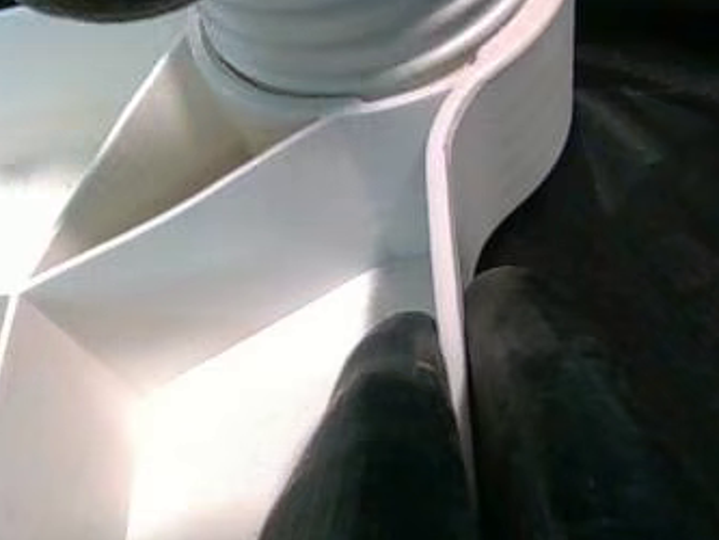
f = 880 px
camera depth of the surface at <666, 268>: 4.7in
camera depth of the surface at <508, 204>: 5.0in
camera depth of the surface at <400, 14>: 3.7in
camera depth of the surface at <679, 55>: 5.3in
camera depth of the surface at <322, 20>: 3.7in
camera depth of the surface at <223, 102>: 4.9in
